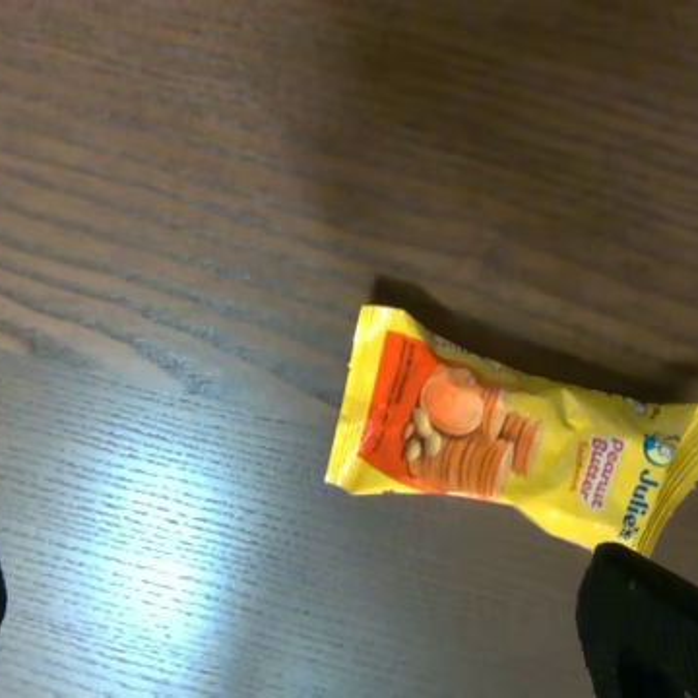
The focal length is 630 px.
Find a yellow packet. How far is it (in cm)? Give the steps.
Pixel: (460, 427)
Edge pixels: (346, 392), (683, 497)
Size in pixels = sqrt((683 - 346)**2 + (497 - 392)**2) = 353 px
Actual size ~ 11.4 cm
Distance = focal length * actual size / size in pixels = 630 * 11.4 / 353 = 20.3 cm
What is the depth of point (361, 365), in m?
0.213
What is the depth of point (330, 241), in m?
0.221
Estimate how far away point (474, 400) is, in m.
0.197
